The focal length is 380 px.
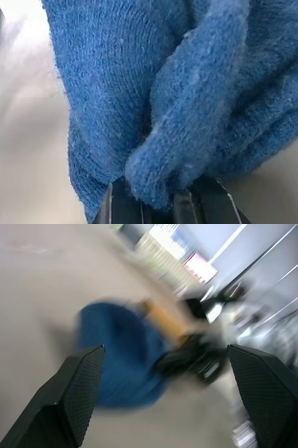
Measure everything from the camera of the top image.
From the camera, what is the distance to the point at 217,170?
0.318 ft

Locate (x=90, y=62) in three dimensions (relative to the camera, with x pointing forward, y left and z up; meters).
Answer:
(0.088, 0.014, 0.011)

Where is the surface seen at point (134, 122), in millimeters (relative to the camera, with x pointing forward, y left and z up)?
(86, 3, -2)

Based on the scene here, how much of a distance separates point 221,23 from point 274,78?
0.090 feet

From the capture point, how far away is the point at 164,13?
3.44 inches

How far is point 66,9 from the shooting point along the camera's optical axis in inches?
3.60

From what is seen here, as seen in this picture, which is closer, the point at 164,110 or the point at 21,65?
the point at 164,110

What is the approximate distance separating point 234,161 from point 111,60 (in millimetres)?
40

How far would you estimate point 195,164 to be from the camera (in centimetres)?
7.6

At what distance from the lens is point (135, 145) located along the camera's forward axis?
86 mm

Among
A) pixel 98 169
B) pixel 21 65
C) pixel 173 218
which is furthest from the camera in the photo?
pixel 21 65

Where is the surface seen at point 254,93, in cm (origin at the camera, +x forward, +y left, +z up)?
(9.5, -2.5, 0.4)

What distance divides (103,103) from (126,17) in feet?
0.065

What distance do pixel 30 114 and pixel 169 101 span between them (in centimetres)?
14.1

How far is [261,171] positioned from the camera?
0.319 ft

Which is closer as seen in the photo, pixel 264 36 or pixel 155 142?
pixel 155 142

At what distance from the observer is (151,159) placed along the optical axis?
0.070 metres

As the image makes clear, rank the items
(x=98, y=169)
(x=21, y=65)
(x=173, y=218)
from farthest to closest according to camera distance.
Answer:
(x=21, y=65)
(x=98, y=169)
(x=173, y=218)

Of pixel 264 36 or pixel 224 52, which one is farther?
pixel 264 36

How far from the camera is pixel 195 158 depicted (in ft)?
0.245

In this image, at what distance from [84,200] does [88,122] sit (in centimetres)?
2.7

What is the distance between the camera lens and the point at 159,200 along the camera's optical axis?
0.233 ft

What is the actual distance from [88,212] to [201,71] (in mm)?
58
